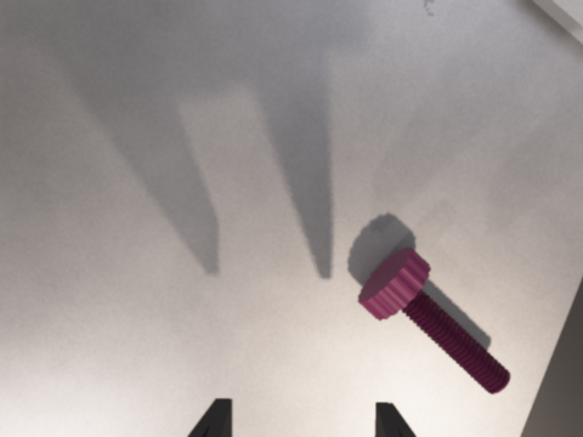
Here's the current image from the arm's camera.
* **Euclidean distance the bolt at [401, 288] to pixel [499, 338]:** 1.6 inches.
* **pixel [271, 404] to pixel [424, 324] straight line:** 2.0 inches.
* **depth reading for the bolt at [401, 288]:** 4.8 inches.
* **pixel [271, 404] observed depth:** 5.7 inches.
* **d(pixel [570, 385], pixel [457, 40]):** 3.8 inches.
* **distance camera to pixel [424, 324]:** 5.0 inches.
